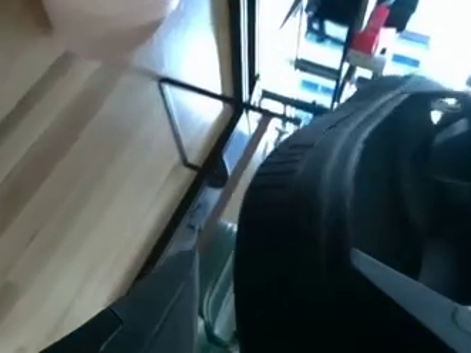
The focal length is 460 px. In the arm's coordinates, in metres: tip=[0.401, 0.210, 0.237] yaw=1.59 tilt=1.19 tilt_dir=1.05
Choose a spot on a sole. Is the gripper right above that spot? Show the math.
Sole: at (292, 286)
Going straight down, the gripper lands: left of the image
Offset right in the image ~ -0.012 m (measured in the arm's xy plane; from this camera angle, the point appears right of the landing spot)
Offset up in the image ~ 0.016 m
Image right, in the arm's axes = (cos(yaw), sin(yaw)) = (cos(1.59), sin(1.59)) = (-0.019, 1.000)
Image up, in the arm's axes = (-sin(yaw), cos(yaw)) = (-1.000, -0.019)
Move = offset right * image right + offset up * image up = -0.012 * (-0.019, 1.000) + 0.016 * (-1.000, -0.019) = (-0.016, -0.012) m
New position = tip + move = (0.401, 0.210) + (-0.016, -0.012) = (0.385, 0.198) m
Distance to move = sqrt((-0.016)**2 + (-0.012)**2) = 0.02000 m
Lined up (within 0.02 m)? 0.02000 >= 0.02, so no
